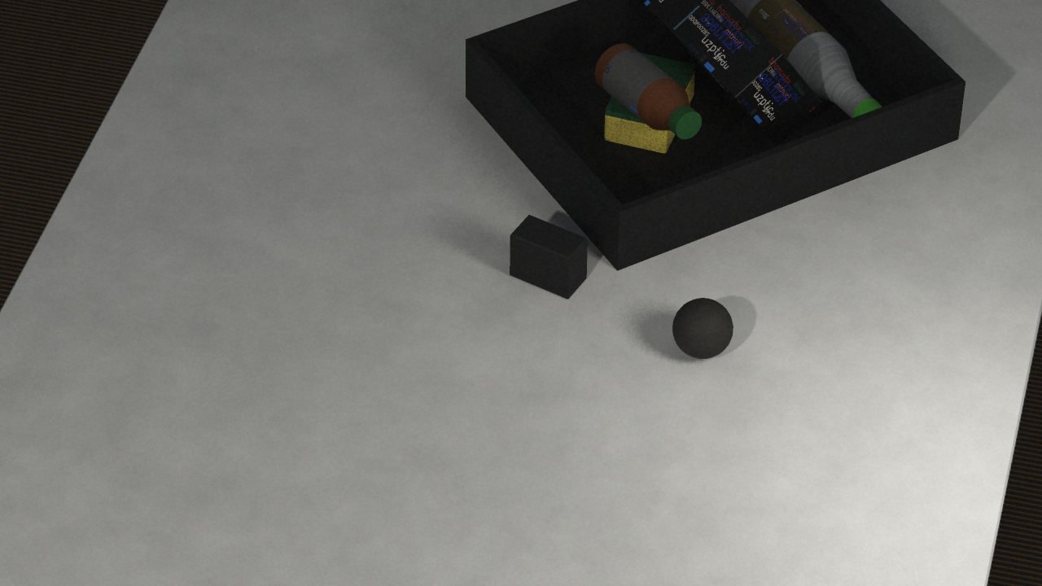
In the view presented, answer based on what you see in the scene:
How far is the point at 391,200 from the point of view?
3.232 metres

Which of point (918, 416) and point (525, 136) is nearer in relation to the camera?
point (918, 416)

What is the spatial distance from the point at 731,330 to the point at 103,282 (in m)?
0.603

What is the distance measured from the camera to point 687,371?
3.060 metres

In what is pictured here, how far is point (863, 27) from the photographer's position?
3.384m

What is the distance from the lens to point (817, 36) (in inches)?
130.97

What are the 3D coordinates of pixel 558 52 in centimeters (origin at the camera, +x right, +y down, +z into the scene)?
(3.8, -24.6, 336.7)

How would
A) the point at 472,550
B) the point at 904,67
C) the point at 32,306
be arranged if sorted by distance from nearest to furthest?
the point at 472,550
the point at 32,306
the point at 904,67

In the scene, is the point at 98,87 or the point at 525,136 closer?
the point at 525,136

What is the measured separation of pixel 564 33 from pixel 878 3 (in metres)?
0.321

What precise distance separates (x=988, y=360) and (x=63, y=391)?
86.1 cm

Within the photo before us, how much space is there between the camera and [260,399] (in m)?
3.029

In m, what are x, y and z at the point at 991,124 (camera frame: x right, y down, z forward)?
(0.476, -0.171, 3.325)

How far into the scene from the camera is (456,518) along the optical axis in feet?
9.582

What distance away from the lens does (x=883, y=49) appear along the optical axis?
132.38 inches

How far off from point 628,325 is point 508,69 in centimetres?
37.0

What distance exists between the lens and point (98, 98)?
4367mm

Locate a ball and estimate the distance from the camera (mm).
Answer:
(702, 328), 3033 mm
